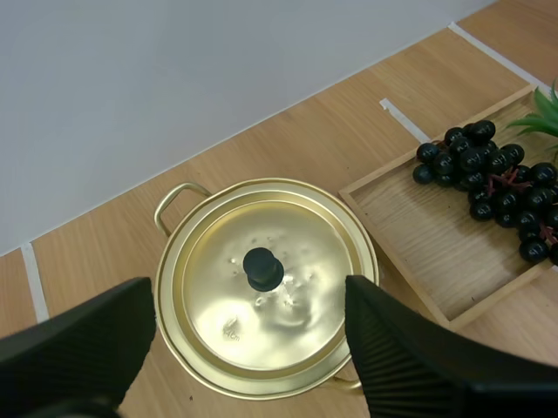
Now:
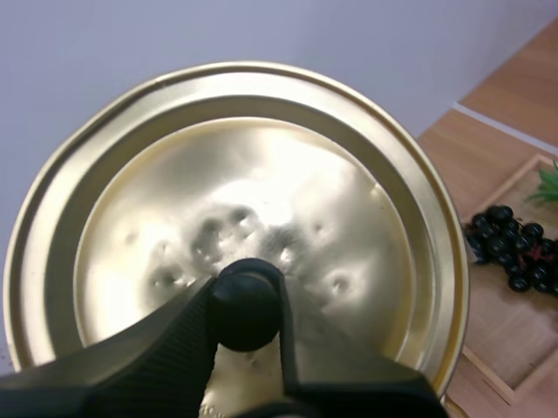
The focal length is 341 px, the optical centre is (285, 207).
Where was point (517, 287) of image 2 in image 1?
[479, 215]
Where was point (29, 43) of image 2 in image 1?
out of view
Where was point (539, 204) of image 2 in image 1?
[518, 138]
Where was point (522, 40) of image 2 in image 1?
out of view
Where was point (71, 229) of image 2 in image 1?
out of view
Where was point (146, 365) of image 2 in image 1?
on the gripper
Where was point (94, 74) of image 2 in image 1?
out of view
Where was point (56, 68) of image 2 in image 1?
out of view
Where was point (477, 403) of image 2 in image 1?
hidden
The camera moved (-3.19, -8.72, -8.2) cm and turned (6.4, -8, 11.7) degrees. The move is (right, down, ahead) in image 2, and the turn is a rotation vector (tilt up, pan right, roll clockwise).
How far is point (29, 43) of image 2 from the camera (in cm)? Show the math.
Same point in image 1: out of view, so can't triangulate
Depth ≈ 19.7 cm
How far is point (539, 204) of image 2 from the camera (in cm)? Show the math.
Same point in image 1: (518, 138)
Lens distortion: small
With the camera's turn undone = (518, 138) rotated by (-6.4, 8, -11.7) degrees = (570, 117)
Parallax in y = 117 - 204 = -87 px
Pixels from centre = 117 - 207 = -90 px
Depth = (focal length * move down - pixels from centre * move ahead) / parallax = (341 * (-8.72) - (-90) * (-8.2)) / (-87) = (-2973.52 - 738) / (-87) = -3711.52 / (-87) = 42.7 cm
